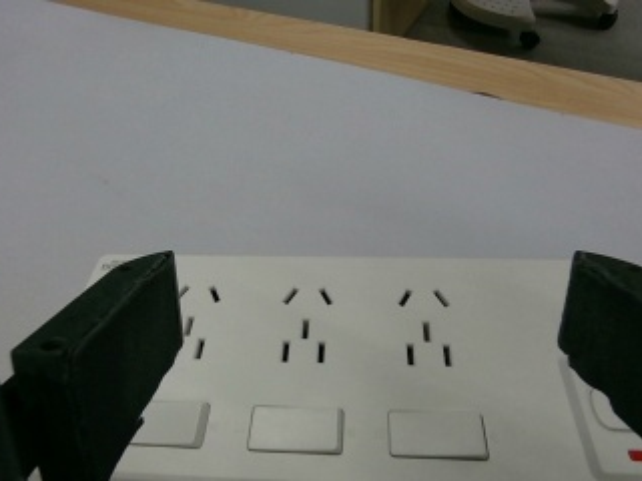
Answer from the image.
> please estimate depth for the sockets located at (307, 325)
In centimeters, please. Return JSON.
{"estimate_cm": 16.2}
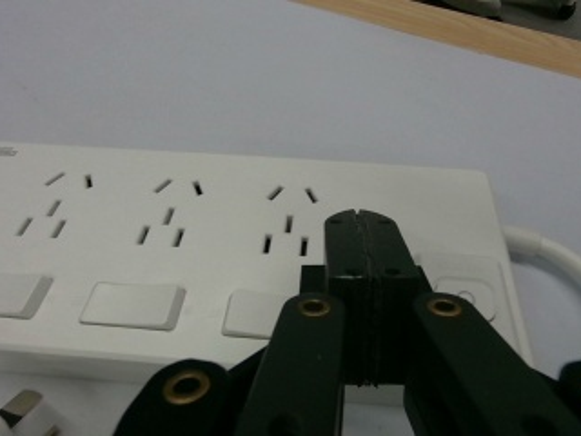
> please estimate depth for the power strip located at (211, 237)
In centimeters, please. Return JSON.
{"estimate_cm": 14.0}
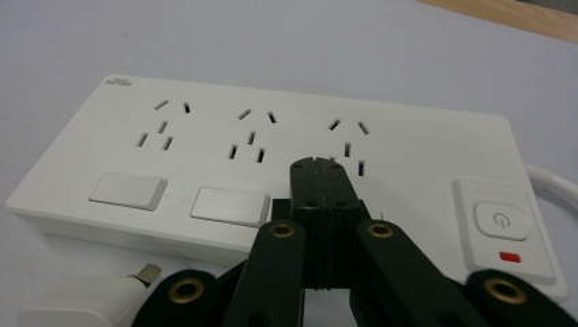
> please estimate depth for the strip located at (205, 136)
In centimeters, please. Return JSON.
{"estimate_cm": 13.8}
